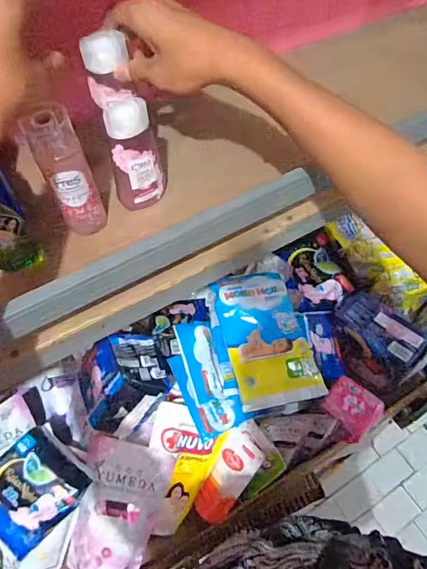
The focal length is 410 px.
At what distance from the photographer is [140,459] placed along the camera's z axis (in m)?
0.653

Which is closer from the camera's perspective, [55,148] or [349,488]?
[55,148]

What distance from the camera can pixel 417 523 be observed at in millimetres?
1326

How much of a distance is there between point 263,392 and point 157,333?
7.83 inches

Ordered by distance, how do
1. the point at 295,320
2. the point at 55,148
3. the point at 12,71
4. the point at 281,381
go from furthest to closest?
the point at 295,320 → the point at 281,381 → the point at 55,148 → the point at 12,71

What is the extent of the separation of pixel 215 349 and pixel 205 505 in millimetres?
260

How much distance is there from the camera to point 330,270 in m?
0.858

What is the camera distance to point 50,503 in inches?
22.72

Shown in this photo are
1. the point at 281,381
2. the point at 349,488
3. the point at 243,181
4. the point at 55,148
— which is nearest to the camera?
the point at 55,148

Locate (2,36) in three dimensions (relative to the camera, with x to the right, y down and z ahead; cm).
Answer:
(-14.6, -17.2, 28.1)

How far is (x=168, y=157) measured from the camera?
0.543 meters

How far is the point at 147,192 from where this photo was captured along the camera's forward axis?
1.566 ft

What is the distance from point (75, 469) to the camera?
0.622 meters

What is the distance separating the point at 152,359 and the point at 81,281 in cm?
28.6

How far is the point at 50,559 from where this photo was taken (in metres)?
0.625

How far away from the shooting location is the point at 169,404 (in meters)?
0.657

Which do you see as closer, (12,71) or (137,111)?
(12,71)

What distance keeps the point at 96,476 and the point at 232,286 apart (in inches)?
14.45

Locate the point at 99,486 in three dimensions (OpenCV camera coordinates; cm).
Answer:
(-17.6, 31.2, 62.6)

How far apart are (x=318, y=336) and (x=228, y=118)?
396 mm

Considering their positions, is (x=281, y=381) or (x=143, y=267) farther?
(x=281, y=381)

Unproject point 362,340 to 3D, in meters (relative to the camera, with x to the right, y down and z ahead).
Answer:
(0.262, 0.099, 0.716)

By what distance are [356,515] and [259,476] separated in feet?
3.065
